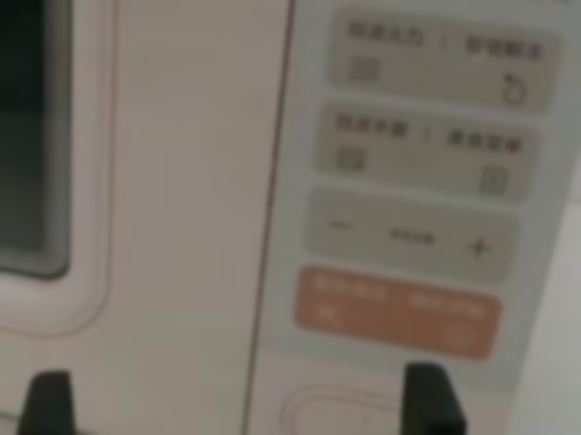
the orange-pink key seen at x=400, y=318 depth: 246 millimeters
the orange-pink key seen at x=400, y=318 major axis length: 59 millimeters
